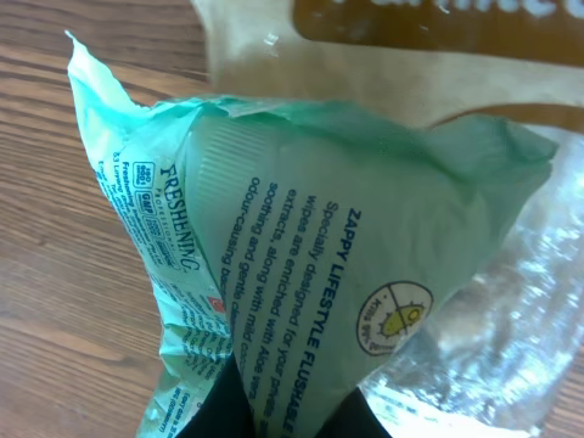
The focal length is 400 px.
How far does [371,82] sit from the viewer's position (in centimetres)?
12.1

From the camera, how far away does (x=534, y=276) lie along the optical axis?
0.129m

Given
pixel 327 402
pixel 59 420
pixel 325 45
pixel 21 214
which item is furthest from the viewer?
pixel 59 420

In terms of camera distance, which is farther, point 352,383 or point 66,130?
point 66,130

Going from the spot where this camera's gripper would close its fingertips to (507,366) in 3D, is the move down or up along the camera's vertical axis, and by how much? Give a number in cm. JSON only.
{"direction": "down", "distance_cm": 2.0}

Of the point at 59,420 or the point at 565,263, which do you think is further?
the point at 59,420

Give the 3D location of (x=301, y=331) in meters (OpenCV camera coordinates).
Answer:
(0.002, 0.020, 0.069)

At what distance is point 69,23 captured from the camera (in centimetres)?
14.2

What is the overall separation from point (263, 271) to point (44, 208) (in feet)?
0.549

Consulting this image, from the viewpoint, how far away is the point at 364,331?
70 mm

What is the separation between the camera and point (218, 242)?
76 millimetres

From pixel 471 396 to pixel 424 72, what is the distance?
120 millimetres

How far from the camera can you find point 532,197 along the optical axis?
0.120m

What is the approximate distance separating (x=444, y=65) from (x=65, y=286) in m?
0.213

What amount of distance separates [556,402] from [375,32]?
0.494 ft

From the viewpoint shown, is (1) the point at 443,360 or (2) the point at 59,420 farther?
(2) the point at 59,420

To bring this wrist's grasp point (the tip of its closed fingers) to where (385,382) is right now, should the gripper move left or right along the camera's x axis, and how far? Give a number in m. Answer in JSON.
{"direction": "right", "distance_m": 0.039}

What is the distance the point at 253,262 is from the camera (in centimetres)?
7.3

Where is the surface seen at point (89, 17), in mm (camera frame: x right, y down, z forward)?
(-73, -72, 139)

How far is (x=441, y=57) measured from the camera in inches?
4.42

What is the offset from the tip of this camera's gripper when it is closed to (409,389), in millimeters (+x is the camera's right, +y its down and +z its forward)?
(49, 33, 60)

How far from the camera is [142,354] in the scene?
8.70 inches

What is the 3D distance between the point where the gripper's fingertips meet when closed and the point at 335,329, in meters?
0.032

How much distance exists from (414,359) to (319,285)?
0.317ft

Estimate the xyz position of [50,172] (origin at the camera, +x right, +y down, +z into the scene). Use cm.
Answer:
(-11.1, -2.2, 17.9)

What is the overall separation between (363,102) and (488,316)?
3.34 inches

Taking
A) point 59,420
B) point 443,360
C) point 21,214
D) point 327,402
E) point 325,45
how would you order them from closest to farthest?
point 327,402, point 325,45, point 443,360, point 21,214, point 59,420
